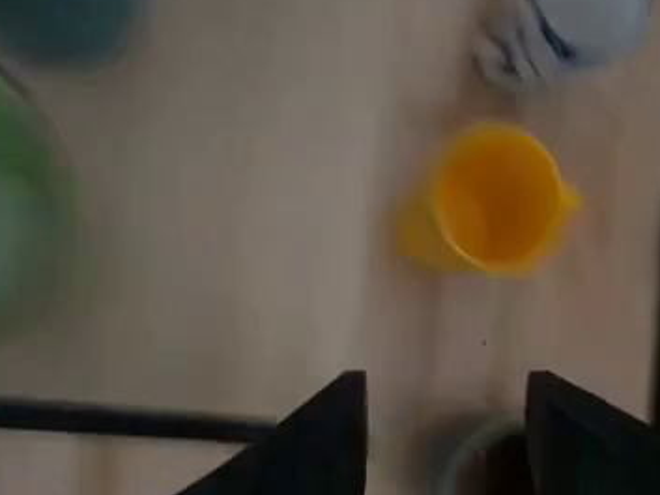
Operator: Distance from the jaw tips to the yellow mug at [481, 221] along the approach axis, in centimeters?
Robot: 35.2 cm
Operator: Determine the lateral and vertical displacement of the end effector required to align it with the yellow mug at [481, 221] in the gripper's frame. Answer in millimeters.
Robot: 49 mm right, 45 mm down
